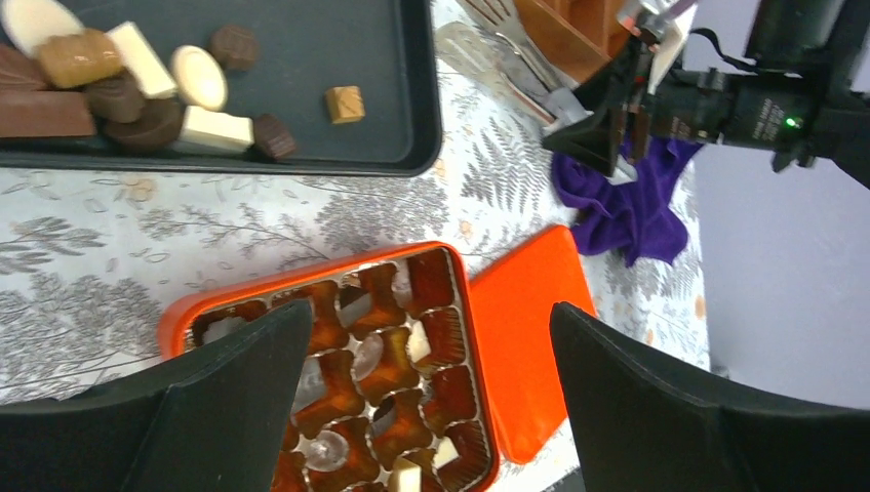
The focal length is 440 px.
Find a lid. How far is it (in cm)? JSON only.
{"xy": [536, 279], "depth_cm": 43.8}
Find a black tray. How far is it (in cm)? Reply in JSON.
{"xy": [333, 41], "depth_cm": 32.0}
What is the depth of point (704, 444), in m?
0.063
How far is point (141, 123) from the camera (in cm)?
22.6
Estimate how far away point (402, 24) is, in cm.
35.6
